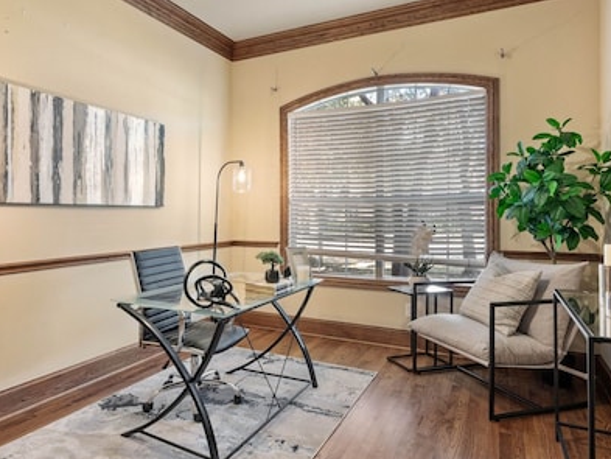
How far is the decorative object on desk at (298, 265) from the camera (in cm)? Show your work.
Edge pixels: (298, 248), (298, 283)
True span ≈ 35.1 cm
Span in the image = 283 - 248 = 35 px
Focal length ≈ 450 px
Depth = focal length * true span / span in the image = 450 * 35.1 / 35 = 451.3 cm
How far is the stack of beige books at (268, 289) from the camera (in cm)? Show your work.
Edge pixels: (244, 288), (293, 288)
True span ≈ 29.5 cm
Span in the image = 293 - 244 = 49 px
Depth = focal length * true span / span in the image = 450 * 29.5 / 49 = 270.9 cm
